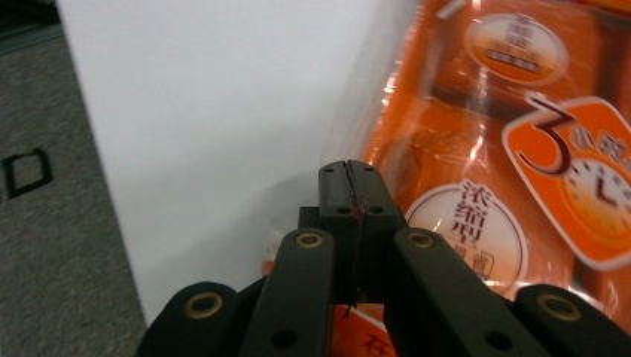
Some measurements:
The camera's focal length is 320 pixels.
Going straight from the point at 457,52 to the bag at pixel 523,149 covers 0.044 m.
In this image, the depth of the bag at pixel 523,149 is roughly 0.111 m.
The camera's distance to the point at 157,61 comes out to 0.137 m.
